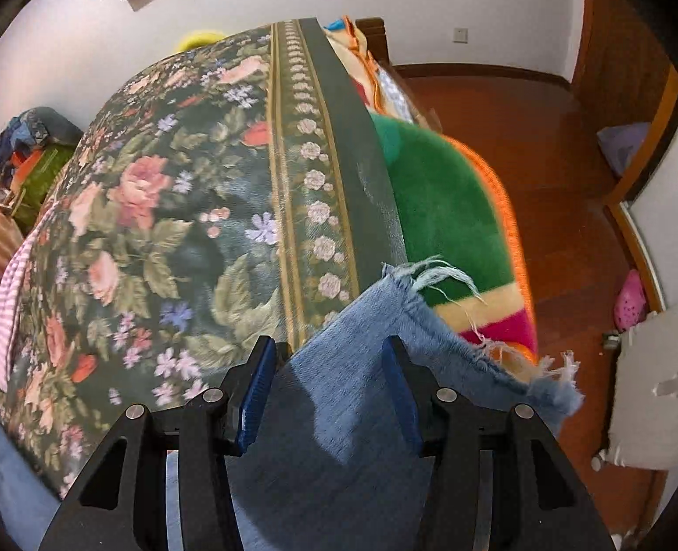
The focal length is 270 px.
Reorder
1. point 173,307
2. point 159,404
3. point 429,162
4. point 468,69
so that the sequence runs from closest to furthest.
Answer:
1. point 159,404
2. point 173,307
3. point 429,162
4. point 468,69

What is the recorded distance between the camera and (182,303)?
0.468ft

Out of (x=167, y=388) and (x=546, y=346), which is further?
(x=546, y=346)

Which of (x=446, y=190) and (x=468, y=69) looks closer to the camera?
(x=446, y=190)

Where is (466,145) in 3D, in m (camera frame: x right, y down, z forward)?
(0.476, -0.480, 0.849)

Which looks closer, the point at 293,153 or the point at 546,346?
the point at 293,153

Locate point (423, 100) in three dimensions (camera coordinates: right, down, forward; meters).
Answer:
(0.384, -0.774, 0.988)

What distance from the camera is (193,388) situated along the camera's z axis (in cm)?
12.3

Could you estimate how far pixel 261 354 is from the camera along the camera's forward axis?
9.4 cm

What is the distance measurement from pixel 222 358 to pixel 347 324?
0.230 ft

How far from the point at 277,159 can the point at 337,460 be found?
16.6 cm

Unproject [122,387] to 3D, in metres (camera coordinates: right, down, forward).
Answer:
(-0.140, 0.073, 0.124)

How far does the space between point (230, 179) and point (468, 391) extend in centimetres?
17.9

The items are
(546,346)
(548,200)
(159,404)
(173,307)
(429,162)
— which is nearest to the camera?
(159,404)

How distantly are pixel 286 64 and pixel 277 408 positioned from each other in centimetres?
28.2

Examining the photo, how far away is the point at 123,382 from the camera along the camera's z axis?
0.410ft

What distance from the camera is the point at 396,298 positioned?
12.2 cm

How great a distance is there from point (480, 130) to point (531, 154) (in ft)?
0.760

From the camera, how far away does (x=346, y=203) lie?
5.85 inches

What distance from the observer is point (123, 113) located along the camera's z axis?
0.304m

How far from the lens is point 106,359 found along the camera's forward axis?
132 millimetres

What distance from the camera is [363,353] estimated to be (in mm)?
112

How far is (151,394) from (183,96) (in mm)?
289
